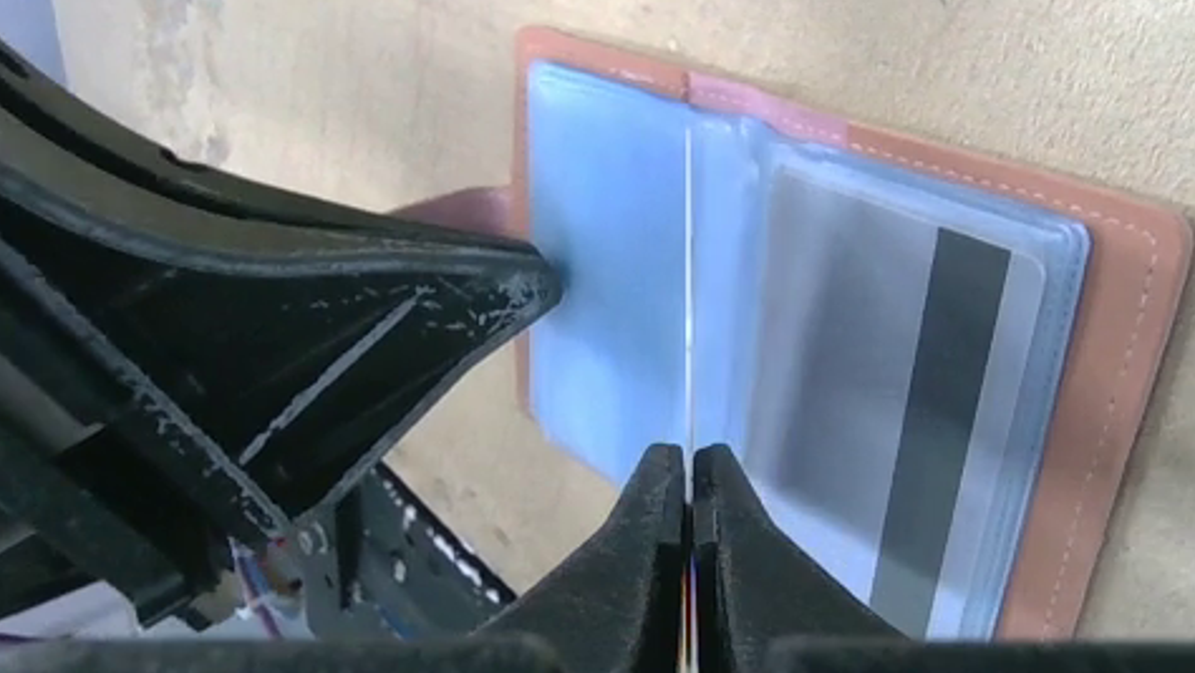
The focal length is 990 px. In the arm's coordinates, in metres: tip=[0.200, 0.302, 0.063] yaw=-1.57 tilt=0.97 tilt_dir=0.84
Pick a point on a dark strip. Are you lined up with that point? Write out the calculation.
Dark strip: pixel (969, 268)
Going straight down, the gripper lands at: (866, 397)
Offset right in the image ≈ 0.019 m
Offset up in the image ≈ 0.027 m
Image right, in the arm's axes = (cos(yaw), sin(yaw)) = (cos(-1.57), sin(-1.57)) = (0.001, -1.000)
Image up, in the arm's axes = (-sin(yaw), cos(yaw)) = (1.000, 0.001)
Move = offset right * image right + offset up * image up = 0.019 * (0.001, -1.000) + 0.027 * (1.000, 0.001) = (0.027, -0.019) m
New position = tip + move = (0.200, 0.302) + (0.027, -0.019) = (0.227, 0.283) m
Length of the move = sqrt(0.027^2 + (-0.019)^2) = 0.033 m
Lined up (within 0.02 m)? 0.033 >= 0.02, so no
